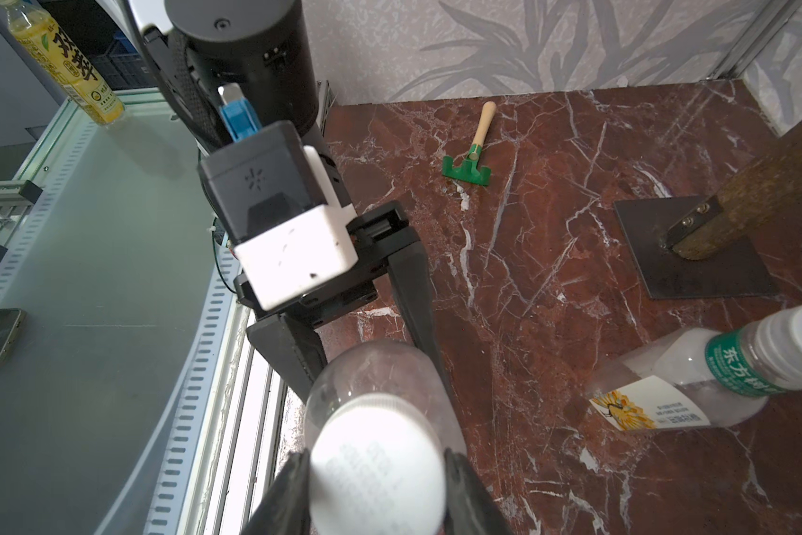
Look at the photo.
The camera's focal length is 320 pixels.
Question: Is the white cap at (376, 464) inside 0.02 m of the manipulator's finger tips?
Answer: Yes.

